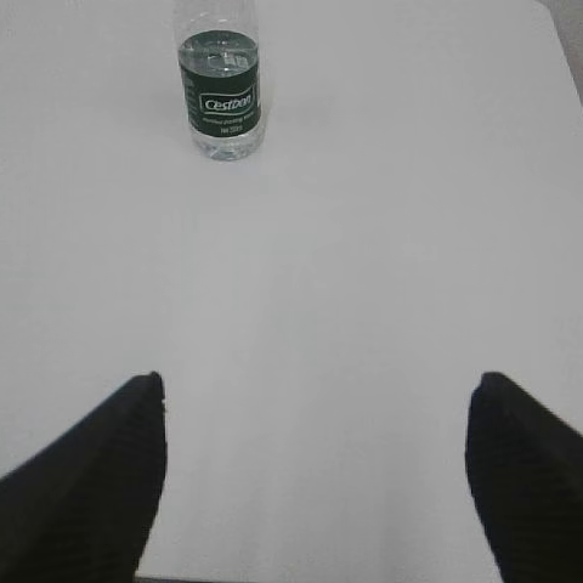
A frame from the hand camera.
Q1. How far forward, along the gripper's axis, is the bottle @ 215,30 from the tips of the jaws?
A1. about 33.4 cm

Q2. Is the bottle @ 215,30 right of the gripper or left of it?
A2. left

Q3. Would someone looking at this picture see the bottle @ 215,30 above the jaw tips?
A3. yes

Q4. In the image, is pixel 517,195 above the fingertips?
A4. yes

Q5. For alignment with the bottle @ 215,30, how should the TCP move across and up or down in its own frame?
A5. 5.9 cm to the left, then 5.3 cm up

